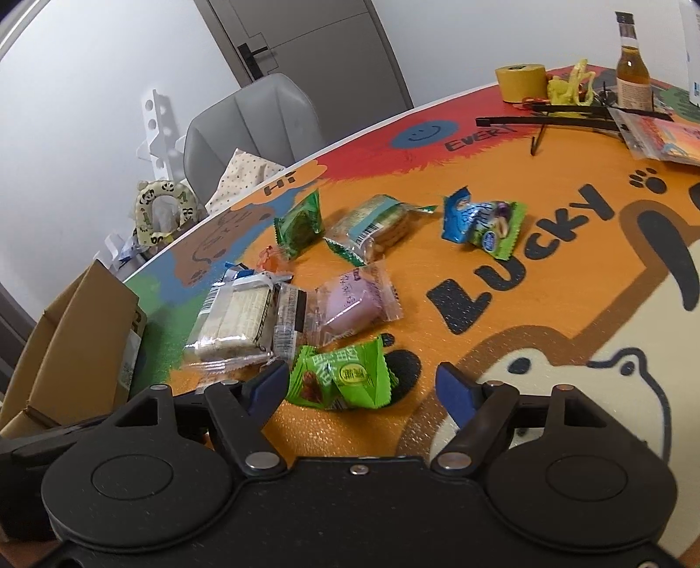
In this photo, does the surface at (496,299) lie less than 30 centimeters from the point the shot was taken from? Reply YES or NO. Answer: YES
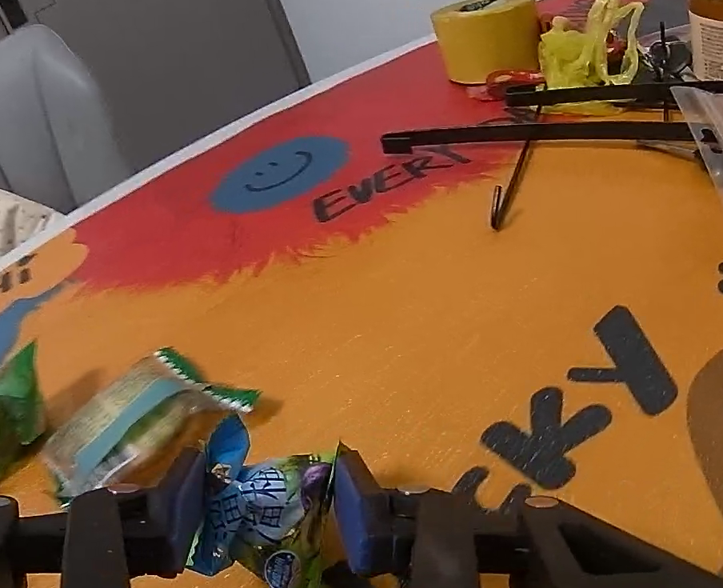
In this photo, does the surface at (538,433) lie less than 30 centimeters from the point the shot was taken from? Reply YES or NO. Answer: YES
